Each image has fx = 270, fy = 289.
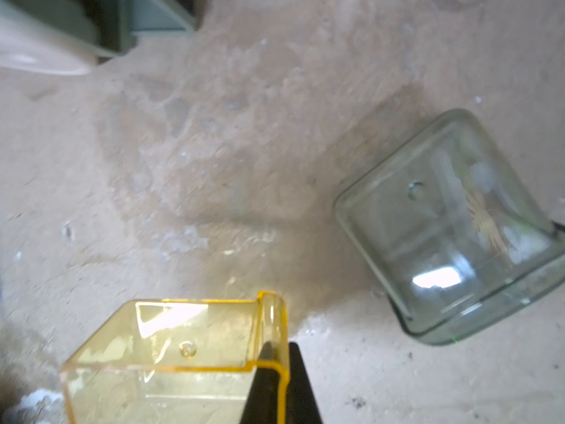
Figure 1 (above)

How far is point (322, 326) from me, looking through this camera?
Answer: Depth: 12.4 centimetres.
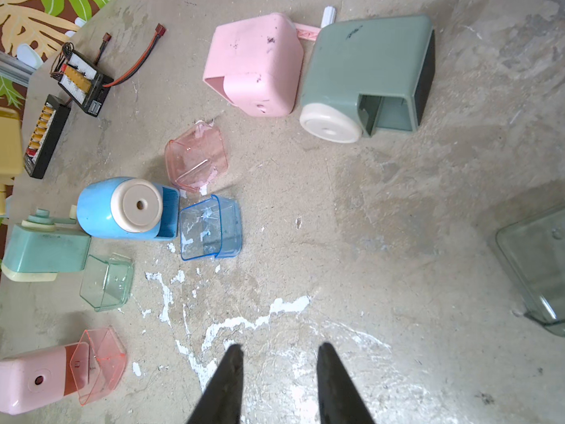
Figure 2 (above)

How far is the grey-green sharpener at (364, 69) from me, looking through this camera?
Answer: It's roughly 17.0 centimetres from the lens.
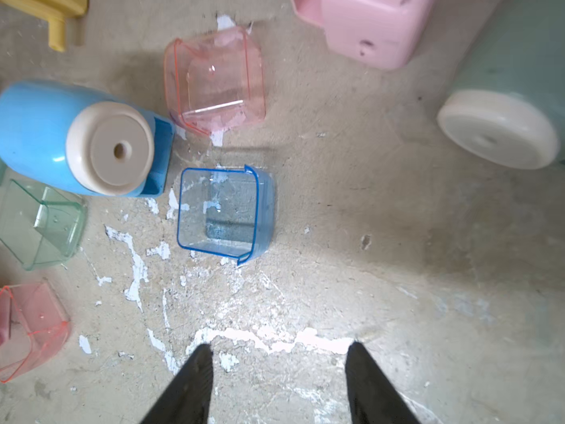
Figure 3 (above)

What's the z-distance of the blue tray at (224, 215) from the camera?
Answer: Maybe 19.9 centimetres.
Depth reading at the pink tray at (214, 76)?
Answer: 19.7 centimetres.
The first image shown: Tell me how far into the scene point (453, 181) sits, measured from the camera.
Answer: Maybe 7.9 centimetres.
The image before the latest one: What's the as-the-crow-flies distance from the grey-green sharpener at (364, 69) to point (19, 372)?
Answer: Approximately 43.9 centimetres.
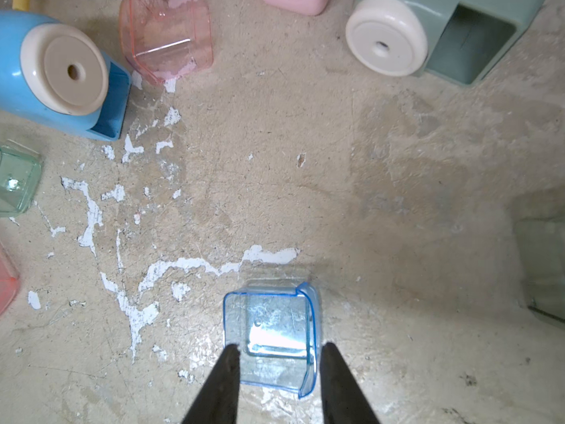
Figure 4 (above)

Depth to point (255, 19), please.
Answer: Its depth is about 20.6 centimetres.
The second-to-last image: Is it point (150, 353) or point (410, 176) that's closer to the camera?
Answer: It looks like point (410, 176) is nearer.
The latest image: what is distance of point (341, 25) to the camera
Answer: Its depth is about 19.2 centimetres.
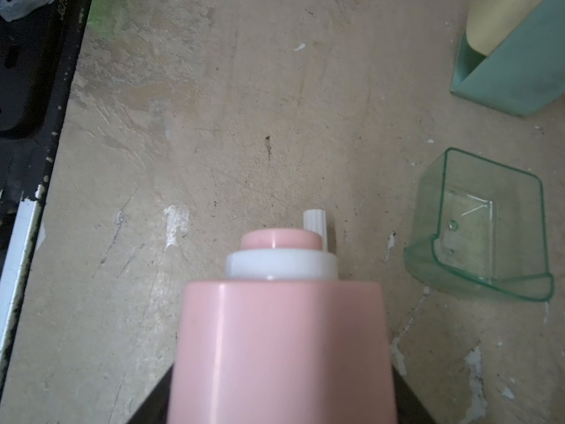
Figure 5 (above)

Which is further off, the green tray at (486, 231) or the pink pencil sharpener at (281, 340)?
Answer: The green tray, it's more distant.
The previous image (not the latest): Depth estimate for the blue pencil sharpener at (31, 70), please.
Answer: 14.4 centimetres, roughly.
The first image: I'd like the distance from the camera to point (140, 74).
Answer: 11.6 centimetres or so.
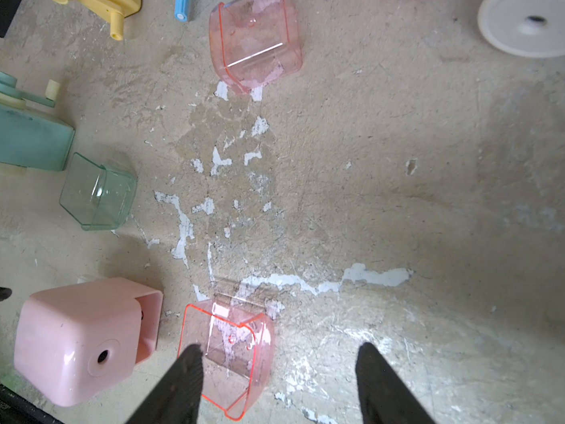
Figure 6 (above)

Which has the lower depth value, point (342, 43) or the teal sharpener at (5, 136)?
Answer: It looks like point (342, 43) is nearer.
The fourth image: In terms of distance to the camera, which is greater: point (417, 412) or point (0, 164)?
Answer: Point (0, 164), I'd say.
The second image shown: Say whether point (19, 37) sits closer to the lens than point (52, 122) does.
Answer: nope
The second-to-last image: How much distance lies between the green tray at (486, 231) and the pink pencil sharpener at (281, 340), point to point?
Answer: That's roughly 15.7 centimetres.
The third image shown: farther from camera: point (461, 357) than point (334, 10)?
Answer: yep
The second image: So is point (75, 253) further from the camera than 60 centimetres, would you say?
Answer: nope
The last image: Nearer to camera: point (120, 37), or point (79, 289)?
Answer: Point (79, 289) sits closer.
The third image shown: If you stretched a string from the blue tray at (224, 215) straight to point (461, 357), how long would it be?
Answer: The distance is about 16.9 centimetres.
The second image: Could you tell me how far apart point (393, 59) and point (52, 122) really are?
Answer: Close to 59.7 centimetres.
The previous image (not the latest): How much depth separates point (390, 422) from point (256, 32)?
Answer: Approximately 12.1 centimetres.
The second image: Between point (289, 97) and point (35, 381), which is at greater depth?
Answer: That's point (35, 381).
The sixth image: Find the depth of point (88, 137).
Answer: It's 28.7 centimetres away.
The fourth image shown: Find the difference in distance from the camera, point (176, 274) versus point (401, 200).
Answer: By about 2.9 centimetres.
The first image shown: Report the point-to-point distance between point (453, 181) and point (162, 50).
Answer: That's roughly 11.9 centimetres.
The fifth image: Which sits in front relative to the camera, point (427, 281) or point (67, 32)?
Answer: Going with point (427, 281).
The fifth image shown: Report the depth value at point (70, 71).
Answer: Estimated at 16.4 centimetres.
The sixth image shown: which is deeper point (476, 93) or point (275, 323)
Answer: Point (275, 323) is deeper.
